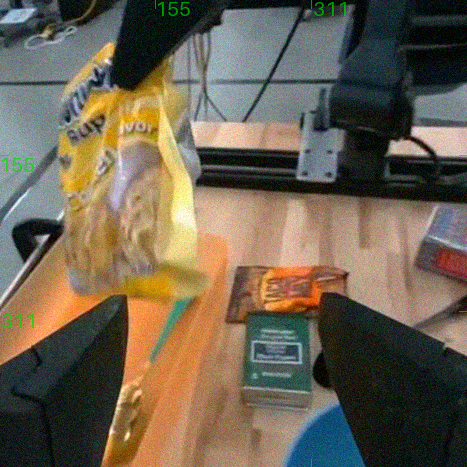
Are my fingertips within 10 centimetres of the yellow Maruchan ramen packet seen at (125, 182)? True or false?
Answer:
true
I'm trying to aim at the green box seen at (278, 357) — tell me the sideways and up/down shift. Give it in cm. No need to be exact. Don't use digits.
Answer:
seven centimetres to the right, seventeen centimetres down
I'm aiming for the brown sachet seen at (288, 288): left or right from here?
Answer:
right
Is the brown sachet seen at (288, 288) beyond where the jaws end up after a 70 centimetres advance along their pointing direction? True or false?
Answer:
false
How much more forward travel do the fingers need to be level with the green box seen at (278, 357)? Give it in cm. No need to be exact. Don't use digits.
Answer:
twenty-one centimetres
